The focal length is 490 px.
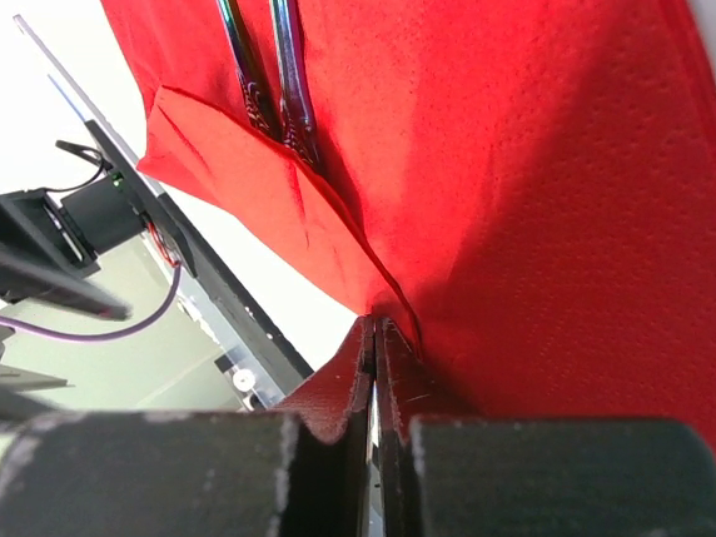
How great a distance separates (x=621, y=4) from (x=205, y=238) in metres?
0.364

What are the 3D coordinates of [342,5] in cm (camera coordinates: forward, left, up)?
(8.5, 0.3, 4.6)

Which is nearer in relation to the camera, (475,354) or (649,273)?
(649,273)

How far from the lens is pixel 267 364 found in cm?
44.6

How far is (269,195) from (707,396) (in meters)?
0.116

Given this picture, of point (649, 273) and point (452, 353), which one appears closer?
point (649, 273)

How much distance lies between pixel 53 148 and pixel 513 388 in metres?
0.795

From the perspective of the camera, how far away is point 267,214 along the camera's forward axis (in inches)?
6.10

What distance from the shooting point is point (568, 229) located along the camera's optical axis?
7.4 centimetres

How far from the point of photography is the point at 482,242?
0.300ft

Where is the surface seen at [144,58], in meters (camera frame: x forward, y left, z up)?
(0.195, 0.084, 0.083)

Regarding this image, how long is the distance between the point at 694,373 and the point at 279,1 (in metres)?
0.095

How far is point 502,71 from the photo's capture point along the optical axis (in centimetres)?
6.7

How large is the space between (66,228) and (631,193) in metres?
0.498

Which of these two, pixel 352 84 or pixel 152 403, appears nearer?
pixel 352 84

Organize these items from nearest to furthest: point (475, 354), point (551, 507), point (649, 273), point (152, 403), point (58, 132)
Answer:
point (551, 507)
point (649, 273)
point (475, 354)
point (58, 132)
point (152, 403)

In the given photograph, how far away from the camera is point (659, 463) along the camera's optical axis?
0.031 m

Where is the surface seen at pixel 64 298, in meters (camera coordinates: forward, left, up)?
(0.162, 0.095, -0.010)

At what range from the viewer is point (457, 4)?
66 mm

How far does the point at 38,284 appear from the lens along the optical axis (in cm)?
15.7

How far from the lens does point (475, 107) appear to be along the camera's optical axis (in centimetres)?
7.5

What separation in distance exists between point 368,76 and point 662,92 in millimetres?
54

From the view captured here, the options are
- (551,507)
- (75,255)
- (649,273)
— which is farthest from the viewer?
(75,255)
